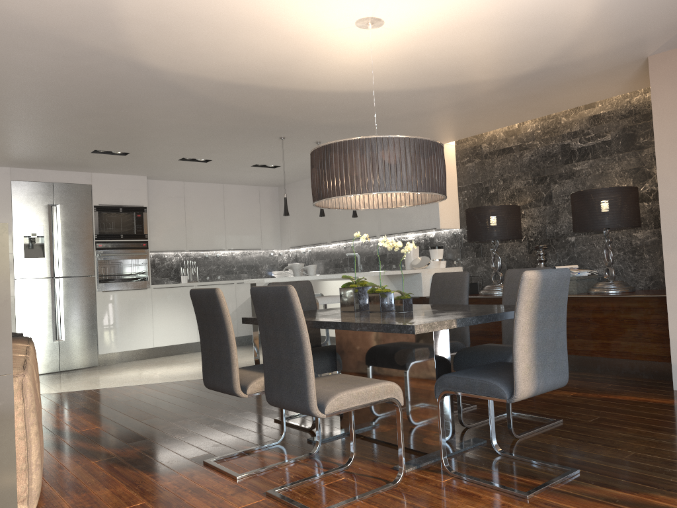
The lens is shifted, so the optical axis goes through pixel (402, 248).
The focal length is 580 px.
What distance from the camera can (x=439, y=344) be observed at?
3088mm

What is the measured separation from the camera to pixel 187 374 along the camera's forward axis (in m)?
6.39

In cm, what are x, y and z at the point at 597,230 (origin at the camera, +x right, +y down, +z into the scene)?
(190, -17, 565)

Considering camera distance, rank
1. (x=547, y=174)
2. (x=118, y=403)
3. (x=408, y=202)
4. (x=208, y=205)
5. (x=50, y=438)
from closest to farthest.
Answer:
(x=408, y=202)
(x=50, y=438)
(x=118, y=403)
(x=547, y=174)
(x=208, y=205)

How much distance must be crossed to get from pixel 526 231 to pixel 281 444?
385 centimetres

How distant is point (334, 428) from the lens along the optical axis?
148 inches

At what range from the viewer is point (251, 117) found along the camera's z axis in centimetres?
541

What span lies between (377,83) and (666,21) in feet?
6.91

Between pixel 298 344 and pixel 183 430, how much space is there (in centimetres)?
200

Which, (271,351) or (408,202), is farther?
(408,202)

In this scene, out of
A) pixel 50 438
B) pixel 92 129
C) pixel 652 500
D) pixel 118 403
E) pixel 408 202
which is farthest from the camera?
pixel 92 129

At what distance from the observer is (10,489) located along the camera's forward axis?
7.22 feet

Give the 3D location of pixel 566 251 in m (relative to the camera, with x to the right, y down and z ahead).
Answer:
(1.70, 0.03, 6.04)

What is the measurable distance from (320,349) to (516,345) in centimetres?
184

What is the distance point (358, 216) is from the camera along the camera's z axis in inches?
317

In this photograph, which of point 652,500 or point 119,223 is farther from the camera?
point 119,223

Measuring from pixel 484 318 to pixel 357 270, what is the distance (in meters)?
5.93

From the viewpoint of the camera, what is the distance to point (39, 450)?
260 cm

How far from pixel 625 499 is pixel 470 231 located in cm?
400

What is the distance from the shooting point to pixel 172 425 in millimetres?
4109

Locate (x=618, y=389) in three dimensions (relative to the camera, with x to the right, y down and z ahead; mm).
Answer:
(1644, 1073, 4428)

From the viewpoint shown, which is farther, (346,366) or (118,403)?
(118,403)

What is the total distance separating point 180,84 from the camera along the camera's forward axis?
441cm
